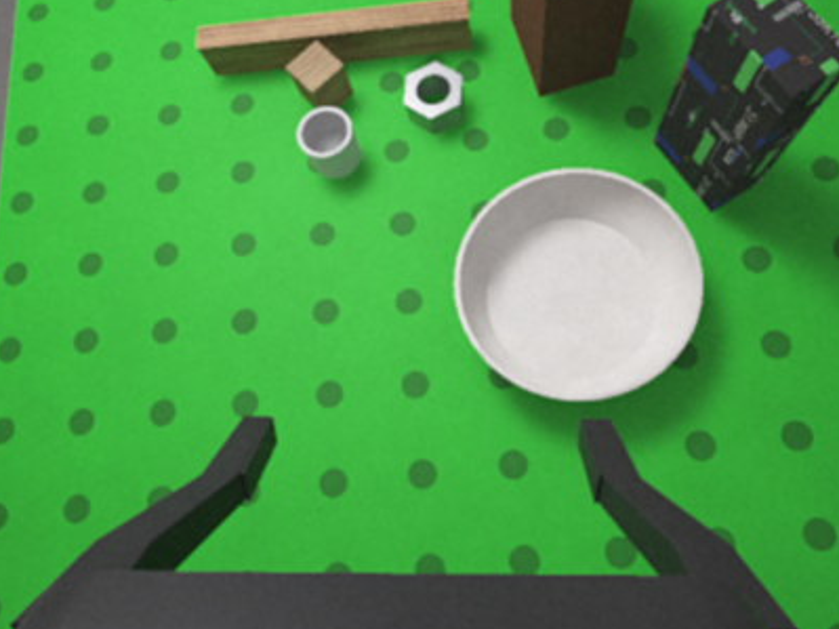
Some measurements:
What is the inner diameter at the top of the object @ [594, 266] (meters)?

0.118 m

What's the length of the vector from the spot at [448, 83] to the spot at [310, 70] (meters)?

0.081 m

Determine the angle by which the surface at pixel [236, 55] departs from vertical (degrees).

1°

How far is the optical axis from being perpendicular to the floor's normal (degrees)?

71°

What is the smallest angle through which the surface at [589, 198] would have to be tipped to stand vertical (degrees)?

30°

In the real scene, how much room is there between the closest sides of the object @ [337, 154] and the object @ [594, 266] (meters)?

0.089 m

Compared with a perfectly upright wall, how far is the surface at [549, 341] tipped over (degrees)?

90°

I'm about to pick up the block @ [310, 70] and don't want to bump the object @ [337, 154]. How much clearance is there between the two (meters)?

0.012 m

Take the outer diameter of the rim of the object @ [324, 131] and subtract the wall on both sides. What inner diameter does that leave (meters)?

0.027 m

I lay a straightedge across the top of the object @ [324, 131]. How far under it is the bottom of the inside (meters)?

0.018 m

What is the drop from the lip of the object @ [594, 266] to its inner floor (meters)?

0.027 m

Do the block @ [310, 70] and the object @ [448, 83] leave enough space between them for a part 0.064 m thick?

no

